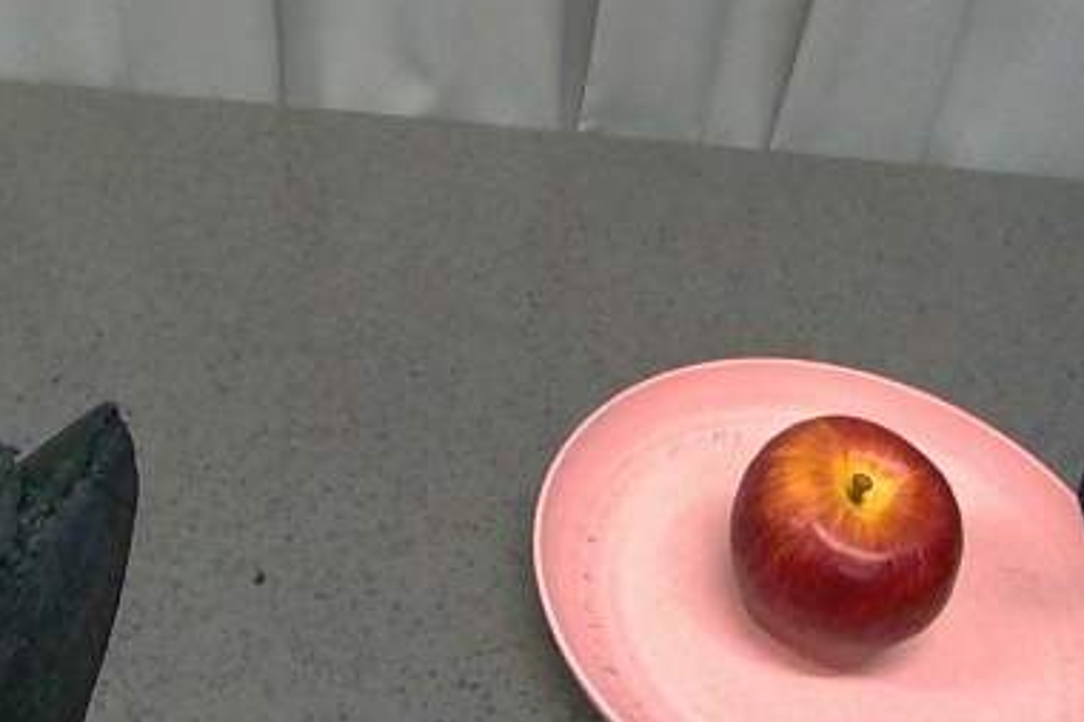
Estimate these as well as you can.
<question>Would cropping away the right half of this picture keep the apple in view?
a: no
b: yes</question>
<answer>a</answer>
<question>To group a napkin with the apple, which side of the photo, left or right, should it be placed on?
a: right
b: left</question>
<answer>a</answer>
